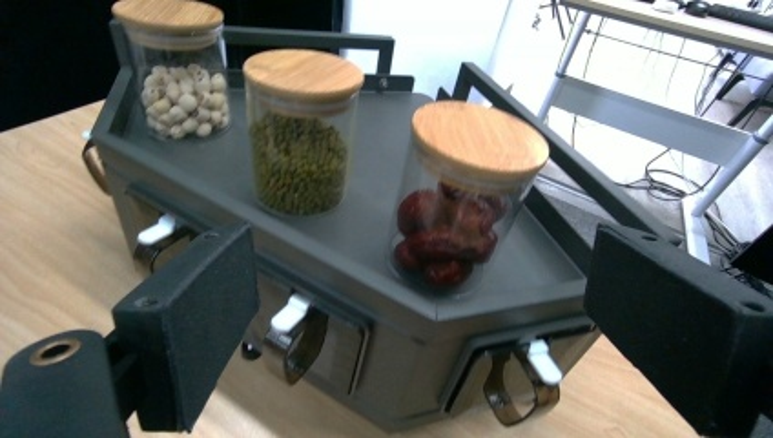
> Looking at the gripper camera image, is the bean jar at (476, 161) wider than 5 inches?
No.
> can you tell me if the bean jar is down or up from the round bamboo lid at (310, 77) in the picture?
Down.
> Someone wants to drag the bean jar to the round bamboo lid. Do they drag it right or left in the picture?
Left.
